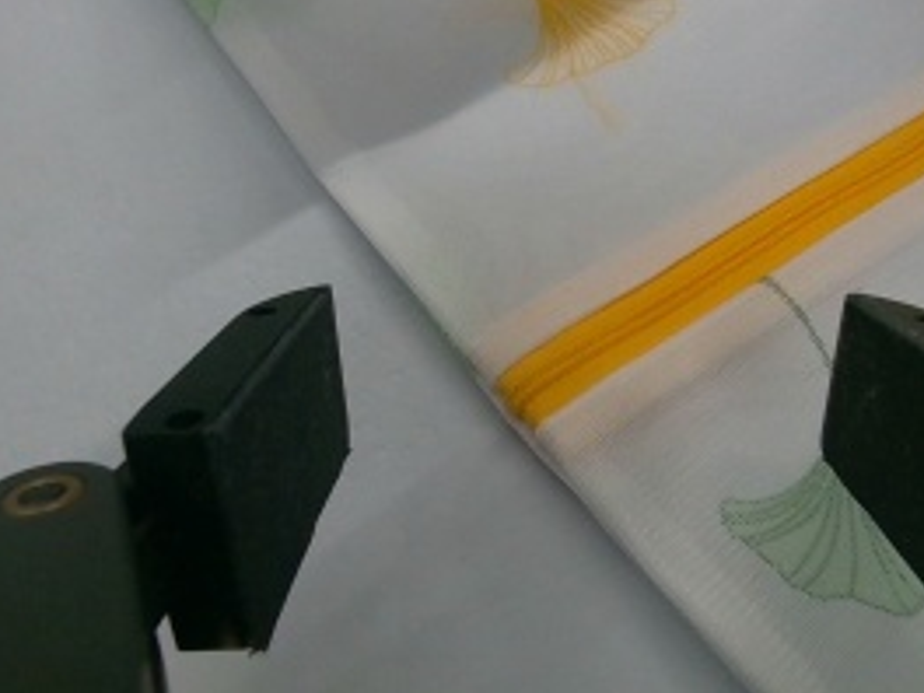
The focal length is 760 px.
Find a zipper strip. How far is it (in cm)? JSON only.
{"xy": [614, 334], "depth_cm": 14.7}
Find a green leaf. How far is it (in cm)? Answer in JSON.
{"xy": [806, 526], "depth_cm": 13.4}
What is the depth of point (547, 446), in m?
0.138
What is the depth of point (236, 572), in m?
0.076
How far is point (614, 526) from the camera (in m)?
0.133
